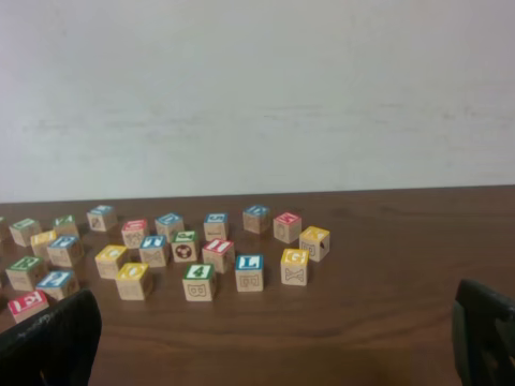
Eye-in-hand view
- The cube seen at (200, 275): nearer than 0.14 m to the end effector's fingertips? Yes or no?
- No.
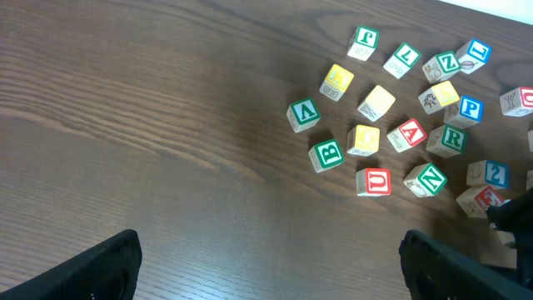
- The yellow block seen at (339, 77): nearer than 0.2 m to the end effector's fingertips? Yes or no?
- No.
